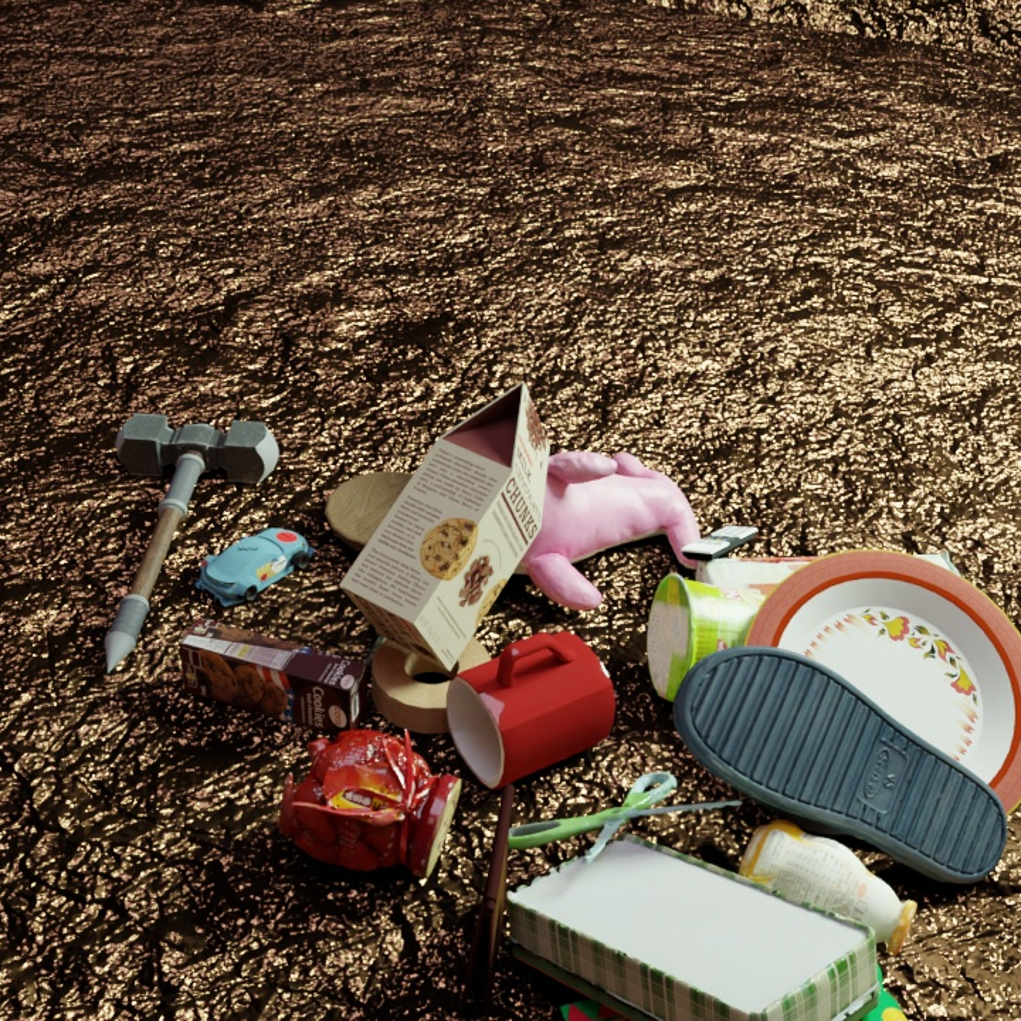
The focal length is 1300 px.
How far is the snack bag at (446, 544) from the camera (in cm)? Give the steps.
Edges: (529, 395), (378, 634)
Physical size ≈ 21.8 cm
Size in pixels = √((529 − 378)² + (634 − 395)²) = 283 px
Depth = focal length × physical size ÷ size in pixels = 1300 × 21.8 ÷ 283 = 100.1 cm
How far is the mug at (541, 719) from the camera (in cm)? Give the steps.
Edges: (452, 738), (605, 670)
Physical size ≈ 12.2 cm
Size in pixels = √((605 − 452)² + (738 − 670)²) = 167 px
Depth = focal length × physical size ÷ size in pixels = 1300 × 12.2 ÷ 167 = 95.0 cm
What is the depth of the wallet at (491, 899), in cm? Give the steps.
Edges: (507, 783), (477, 1013)
Physical size ≈ 14.2 cm
Size in pixels = √((507 − 477)² + (1013 − 783)²) = 232 px
Depth = focal length × physical size ÷ size in pixels = 1300 × 14.2 ÷ 232 = 79.6 cm
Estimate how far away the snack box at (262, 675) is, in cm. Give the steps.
Edges: (180, 654), (362, 700)
Physical size ≈ 14.3 cm
Size in pixels = √((362 − 180)² + (700 − 654)²) = 188 px
Depth = focal length × physical size ÷ size in pixels = 1300 × 14.3 ÷ 188 = 98.9 cm
